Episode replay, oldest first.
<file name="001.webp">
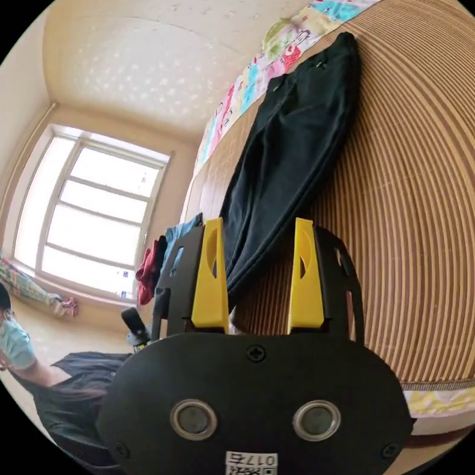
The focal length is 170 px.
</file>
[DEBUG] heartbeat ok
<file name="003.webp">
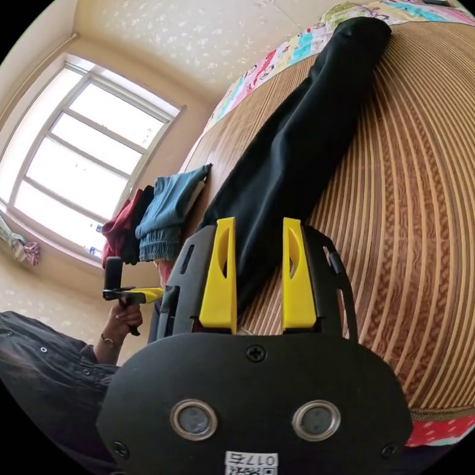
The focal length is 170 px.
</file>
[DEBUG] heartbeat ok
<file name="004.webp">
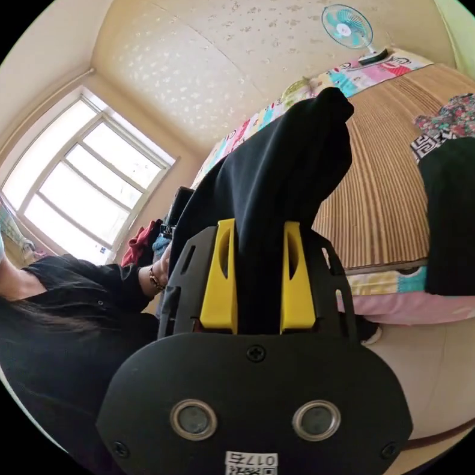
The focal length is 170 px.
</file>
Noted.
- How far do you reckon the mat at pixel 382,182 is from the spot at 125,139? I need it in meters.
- 2.65 m
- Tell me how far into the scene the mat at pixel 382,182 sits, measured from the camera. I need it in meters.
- 0.27 m
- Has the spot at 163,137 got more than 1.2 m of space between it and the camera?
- yes
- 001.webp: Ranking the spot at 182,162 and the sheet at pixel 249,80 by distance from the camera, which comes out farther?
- the spot at 182,162
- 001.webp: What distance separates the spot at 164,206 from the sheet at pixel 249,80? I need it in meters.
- 1.48 m
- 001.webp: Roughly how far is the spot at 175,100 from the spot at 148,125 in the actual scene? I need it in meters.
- 0.60 m
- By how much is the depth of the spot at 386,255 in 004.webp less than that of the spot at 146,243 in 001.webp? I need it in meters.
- 1.48 m
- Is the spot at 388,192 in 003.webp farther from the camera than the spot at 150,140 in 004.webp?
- no
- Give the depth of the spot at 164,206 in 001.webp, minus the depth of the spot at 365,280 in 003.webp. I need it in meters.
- 1.67 m
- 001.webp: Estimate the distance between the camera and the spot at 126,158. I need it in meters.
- 1.73 m
